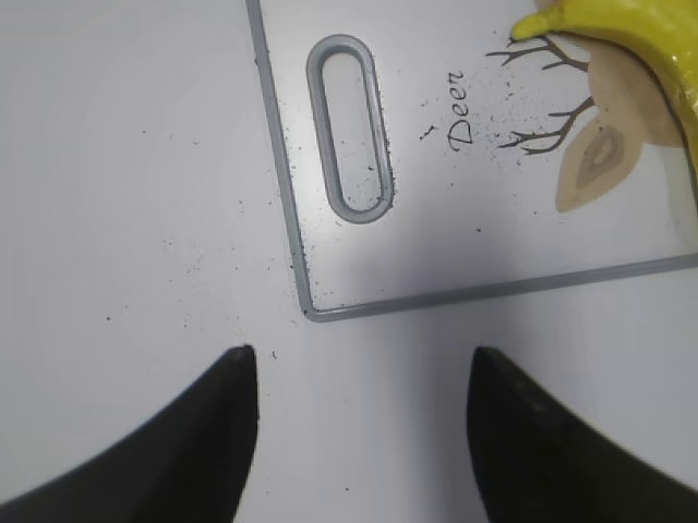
With depth held fixed, what translation aligns the gripper with the plastic banana?
1: left: 15.0 cm / up: 7.9 cm
2: left: 15.0 cm / down: 7.9 cm
3: right: 15.0 cm / down: 7.9 cm
4: right: 15.0 cm / up: 7.9 cm
4
In gripper-forward terms, how far away is the plastic banana from the tips?
1: 37.9 cm
2: 9.7 cm
3: 74.9 cm
4: 19.2 cm
4
